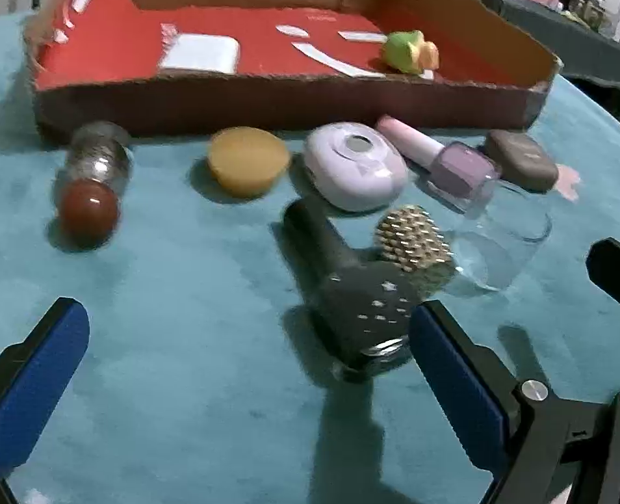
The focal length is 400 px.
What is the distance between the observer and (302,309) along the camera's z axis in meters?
0.146

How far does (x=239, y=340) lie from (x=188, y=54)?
0.175m

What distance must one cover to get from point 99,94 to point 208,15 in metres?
0.250

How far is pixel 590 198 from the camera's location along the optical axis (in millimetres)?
244

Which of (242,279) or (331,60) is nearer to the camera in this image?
(242,279)

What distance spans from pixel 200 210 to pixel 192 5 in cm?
31.3

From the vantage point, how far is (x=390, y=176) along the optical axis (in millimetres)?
178

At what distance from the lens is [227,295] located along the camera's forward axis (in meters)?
0.143

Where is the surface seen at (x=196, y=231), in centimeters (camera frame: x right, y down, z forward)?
(-4.6, -0.8, 16.0)

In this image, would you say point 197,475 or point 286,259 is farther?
point 286,259

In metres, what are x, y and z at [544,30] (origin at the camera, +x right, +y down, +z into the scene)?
(0.747, -0.616, 0.926)

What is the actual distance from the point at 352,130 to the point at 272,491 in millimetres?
159

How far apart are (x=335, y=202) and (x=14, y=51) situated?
31.0 centimetres

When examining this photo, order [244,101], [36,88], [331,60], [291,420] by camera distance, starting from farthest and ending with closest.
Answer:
[331,60] → [244,101] → [36,88] → [291,420]

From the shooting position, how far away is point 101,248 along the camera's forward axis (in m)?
0.143

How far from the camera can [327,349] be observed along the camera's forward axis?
135 mm

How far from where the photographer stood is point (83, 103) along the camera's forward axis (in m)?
0.158

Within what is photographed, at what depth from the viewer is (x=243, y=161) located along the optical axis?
0.172 meters

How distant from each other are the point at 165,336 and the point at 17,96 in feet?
0.686

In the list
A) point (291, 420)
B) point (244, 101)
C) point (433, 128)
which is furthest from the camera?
point (433, 128)

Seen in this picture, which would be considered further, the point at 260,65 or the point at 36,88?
the point at 260,65

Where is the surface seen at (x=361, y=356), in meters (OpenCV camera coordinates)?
(0.016, 0.032, 0.118)

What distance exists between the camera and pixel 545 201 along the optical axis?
0.229 meters
